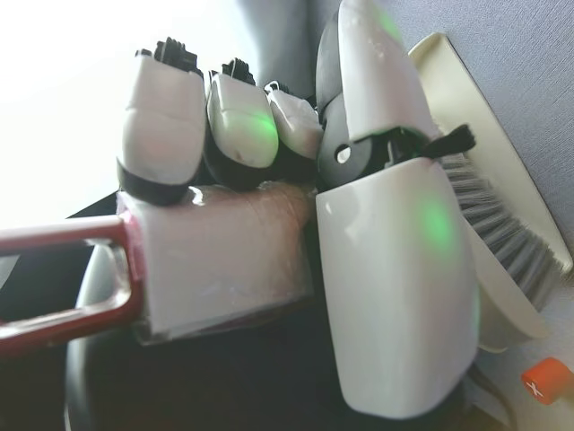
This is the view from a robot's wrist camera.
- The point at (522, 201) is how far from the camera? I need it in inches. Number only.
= 6.6
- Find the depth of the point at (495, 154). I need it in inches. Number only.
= 6.8
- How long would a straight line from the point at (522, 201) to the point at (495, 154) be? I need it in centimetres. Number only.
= 3.3
